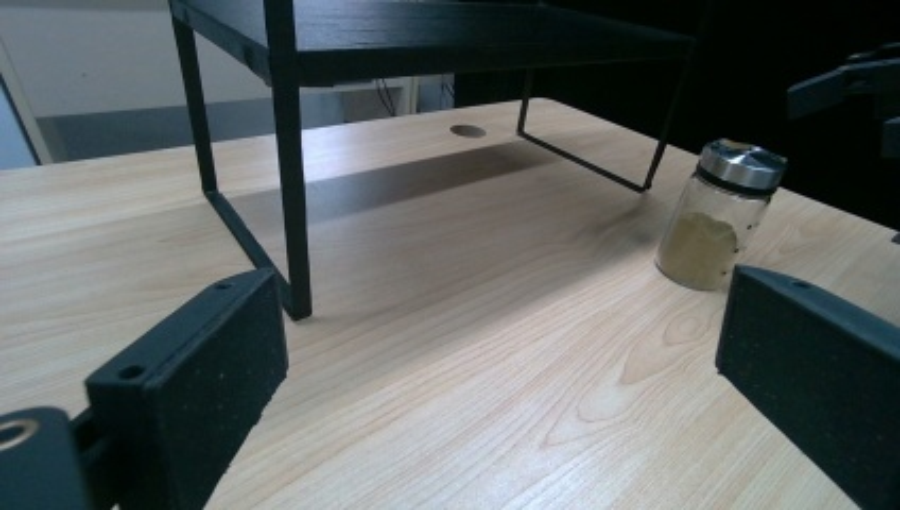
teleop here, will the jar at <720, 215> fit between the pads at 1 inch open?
No
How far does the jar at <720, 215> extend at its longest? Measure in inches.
Around 5.8 inches long.
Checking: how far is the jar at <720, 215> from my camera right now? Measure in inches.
It's 16.6 inches away.
